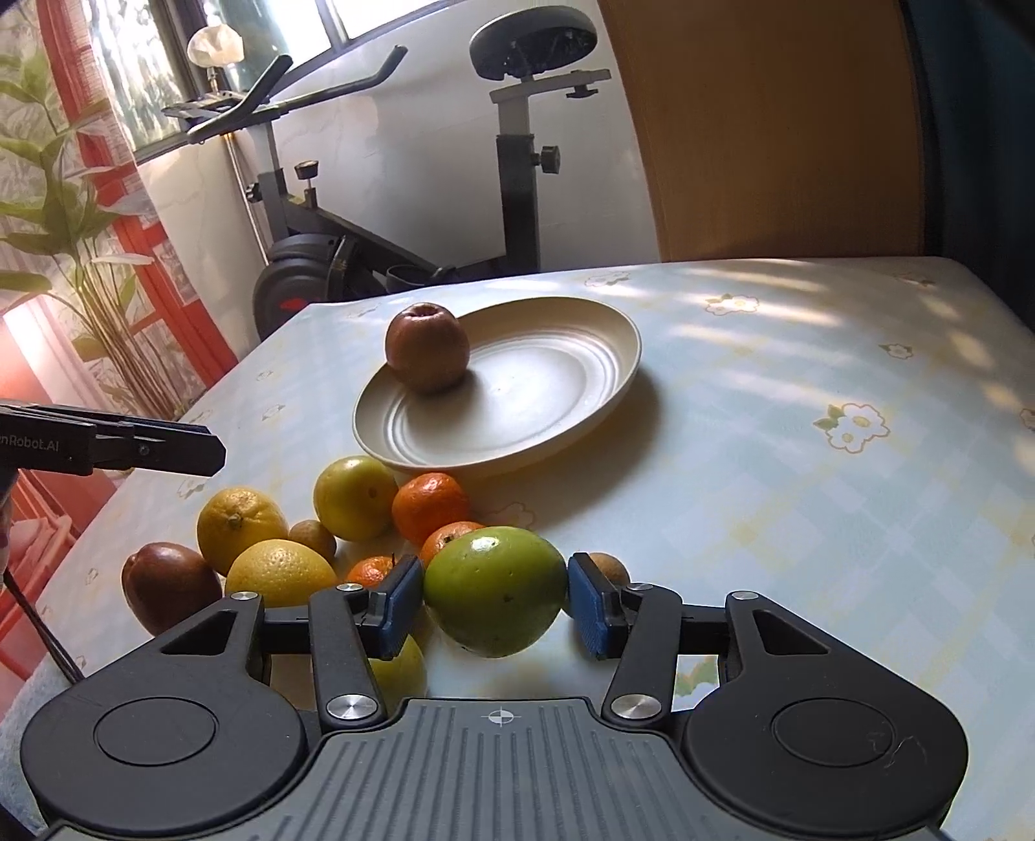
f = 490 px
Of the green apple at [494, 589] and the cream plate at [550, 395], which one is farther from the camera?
the cream plate
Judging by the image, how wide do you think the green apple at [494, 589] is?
4.0cm
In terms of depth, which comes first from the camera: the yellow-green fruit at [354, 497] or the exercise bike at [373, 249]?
the yellow-green fruit
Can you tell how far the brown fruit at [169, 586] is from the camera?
21.6cm
